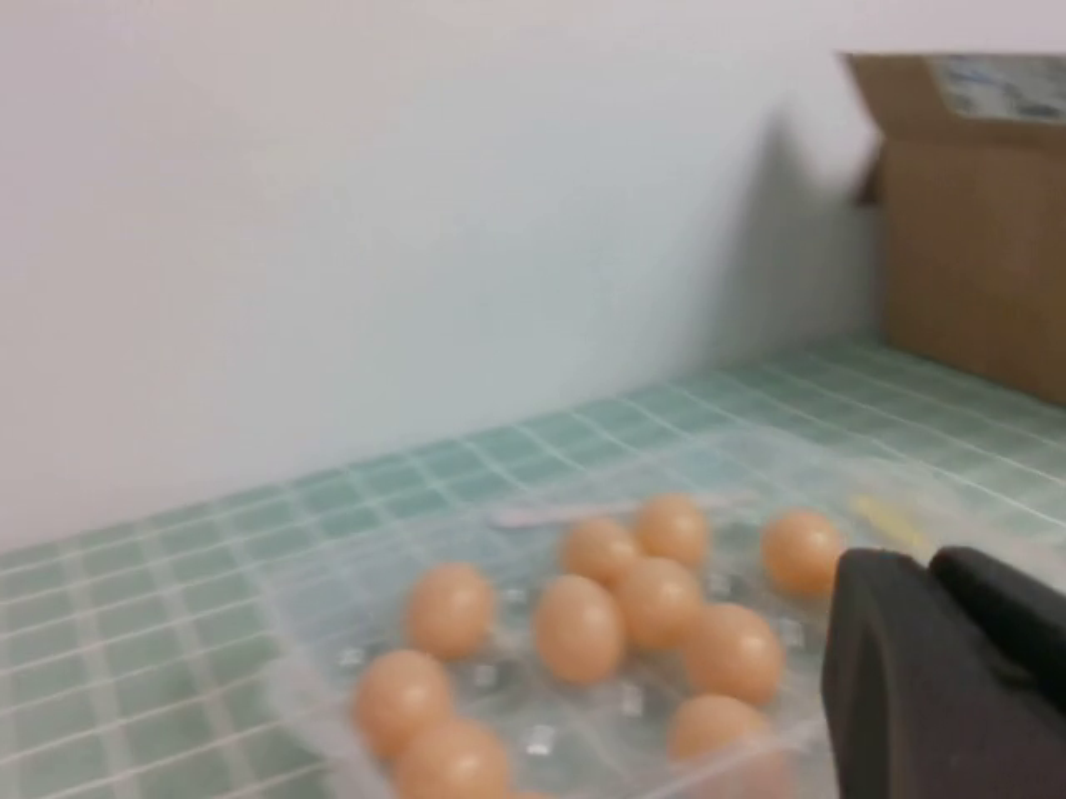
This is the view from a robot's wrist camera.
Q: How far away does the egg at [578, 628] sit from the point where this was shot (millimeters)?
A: 454 mm
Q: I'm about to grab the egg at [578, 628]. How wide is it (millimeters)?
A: 42 mm
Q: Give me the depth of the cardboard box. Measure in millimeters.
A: 718 mm
